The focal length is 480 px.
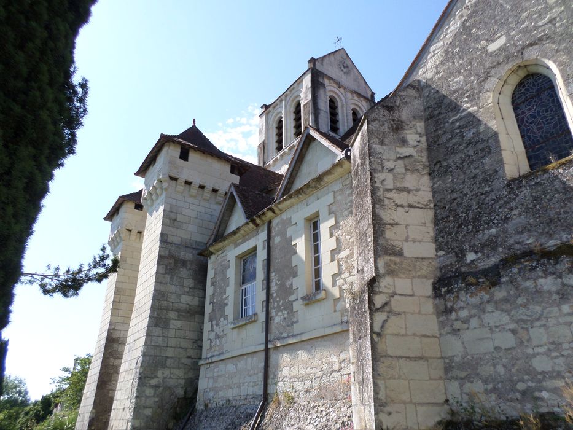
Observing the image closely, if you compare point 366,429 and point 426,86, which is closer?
point 366,429

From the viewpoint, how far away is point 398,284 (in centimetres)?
534

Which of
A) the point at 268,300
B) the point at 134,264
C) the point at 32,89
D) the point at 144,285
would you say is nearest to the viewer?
the point at 32,89

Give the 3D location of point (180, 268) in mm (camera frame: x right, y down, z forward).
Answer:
(-2539, 1284, 11406)

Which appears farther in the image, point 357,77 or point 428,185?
point 357,77

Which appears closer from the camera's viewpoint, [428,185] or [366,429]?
[366,429]

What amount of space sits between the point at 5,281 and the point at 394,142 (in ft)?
16.0

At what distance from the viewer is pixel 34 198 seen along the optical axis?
5.64 m

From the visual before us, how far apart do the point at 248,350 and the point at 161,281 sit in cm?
334

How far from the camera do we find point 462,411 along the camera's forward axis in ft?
15.7

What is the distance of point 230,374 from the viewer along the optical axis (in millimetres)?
9039

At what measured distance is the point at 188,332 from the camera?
35.6ft

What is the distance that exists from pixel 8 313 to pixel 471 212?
5273 mm

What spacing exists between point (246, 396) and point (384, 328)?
13.7 feet

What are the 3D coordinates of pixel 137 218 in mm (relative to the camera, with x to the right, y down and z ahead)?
(-4724, 107, 15109)

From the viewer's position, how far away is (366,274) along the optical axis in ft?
18.2

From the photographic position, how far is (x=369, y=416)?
4789mm

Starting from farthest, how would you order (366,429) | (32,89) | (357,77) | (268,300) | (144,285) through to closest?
(357,77)
(144,285)
(268,300)
(32,89)
(366,429)

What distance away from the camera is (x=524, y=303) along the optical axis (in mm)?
4570

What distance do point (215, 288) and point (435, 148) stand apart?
6.31 m

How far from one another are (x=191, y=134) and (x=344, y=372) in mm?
9463

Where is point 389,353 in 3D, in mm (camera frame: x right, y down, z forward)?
(1079, 1448, 4992)

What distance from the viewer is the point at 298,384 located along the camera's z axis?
7148 mm
